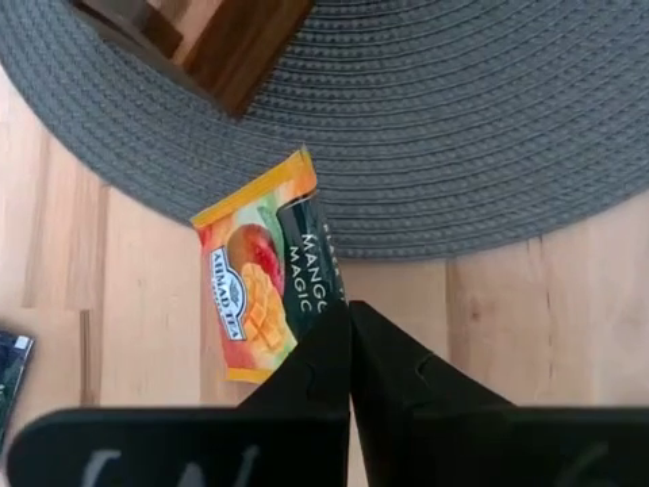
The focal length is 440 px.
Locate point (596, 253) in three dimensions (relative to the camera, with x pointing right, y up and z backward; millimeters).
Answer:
(92, -3, -150)

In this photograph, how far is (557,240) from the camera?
0.151 m

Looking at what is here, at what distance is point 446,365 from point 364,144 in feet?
0.342

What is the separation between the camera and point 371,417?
0.263 ft

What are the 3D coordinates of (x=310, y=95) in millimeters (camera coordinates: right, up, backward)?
(-6, 56, -165)

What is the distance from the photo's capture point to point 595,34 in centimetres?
15.2

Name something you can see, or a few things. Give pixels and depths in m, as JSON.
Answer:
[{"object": "orange tea sachet", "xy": [265, 277], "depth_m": 0.125}]

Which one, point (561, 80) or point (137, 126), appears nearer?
point (561, 80)

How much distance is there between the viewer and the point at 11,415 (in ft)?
0.584

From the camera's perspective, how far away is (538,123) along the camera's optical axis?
0.153 meters

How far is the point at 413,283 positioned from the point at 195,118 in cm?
10.5

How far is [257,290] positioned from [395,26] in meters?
0.109

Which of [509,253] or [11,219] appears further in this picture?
[11,219]

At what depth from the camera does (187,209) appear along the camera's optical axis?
17.0 cm

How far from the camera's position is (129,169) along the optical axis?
175 millimetres

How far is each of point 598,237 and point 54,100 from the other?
217 millimetres

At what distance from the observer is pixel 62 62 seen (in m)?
0.181

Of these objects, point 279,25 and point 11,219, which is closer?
point 279,25
